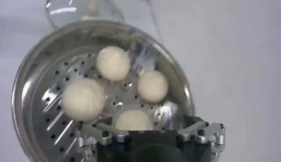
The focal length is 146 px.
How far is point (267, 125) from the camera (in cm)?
35.1
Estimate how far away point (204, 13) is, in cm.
51.1
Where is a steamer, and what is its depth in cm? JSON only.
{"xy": [33, 79], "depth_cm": 23.7}
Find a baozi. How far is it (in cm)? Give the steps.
Pixel: (83, 99)
Opposite edges: (62, 99), (105, 99)
Apparent size = 105 - 62 = 43 px
True size ≈ 7.1 cm
Distance = focal length * true size / apparent size = 146 * 7.1 / 43 = 24.1 cm
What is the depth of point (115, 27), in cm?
30.2
